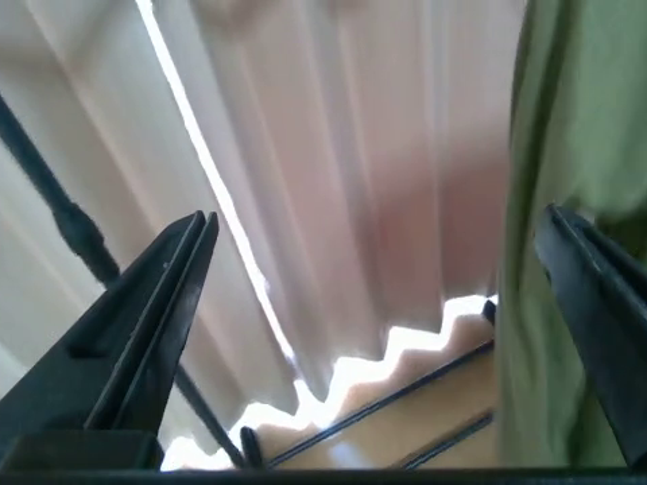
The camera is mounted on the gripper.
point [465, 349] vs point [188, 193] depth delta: 47.6 cm
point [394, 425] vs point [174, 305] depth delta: 92.3 cm
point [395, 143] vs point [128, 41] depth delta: 26.1 cm
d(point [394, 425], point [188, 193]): 73.5 cm
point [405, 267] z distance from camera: 99.8 cm
